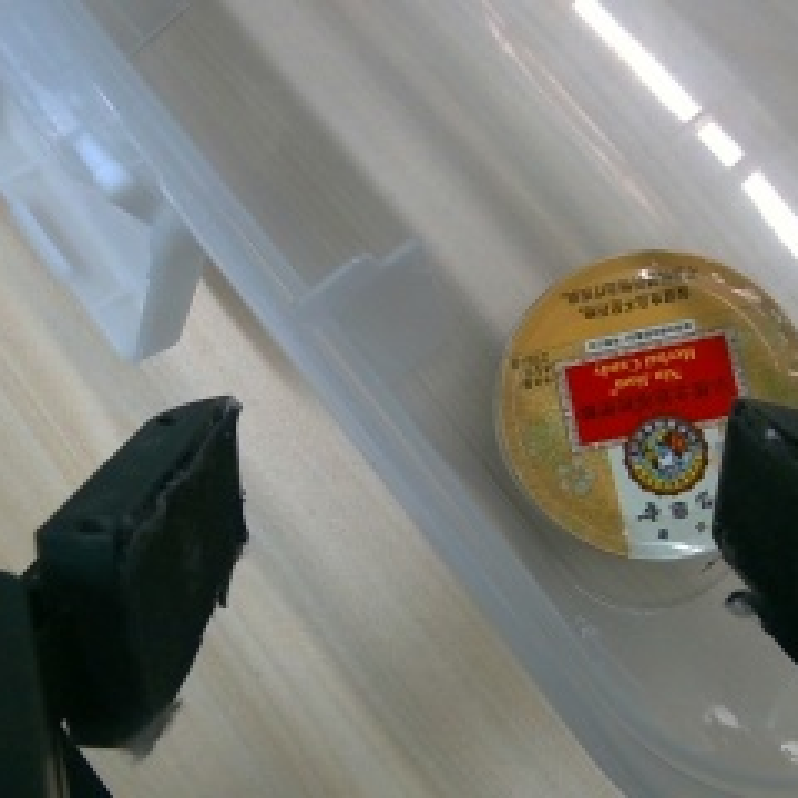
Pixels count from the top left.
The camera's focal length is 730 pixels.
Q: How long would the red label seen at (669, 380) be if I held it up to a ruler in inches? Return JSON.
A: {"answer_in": 1.4}
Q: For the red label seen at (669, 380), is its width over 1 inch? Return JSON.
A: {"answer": false}
